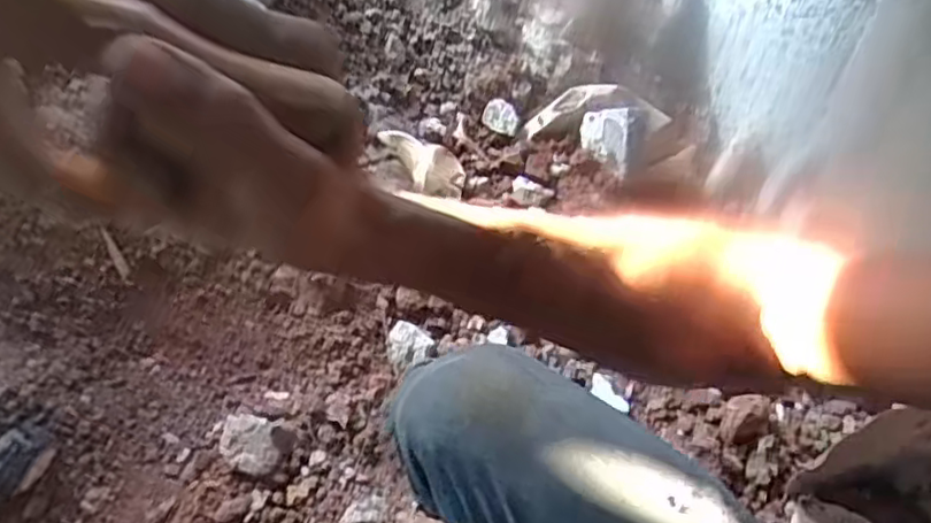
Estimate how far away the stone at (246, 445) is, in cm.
70.5
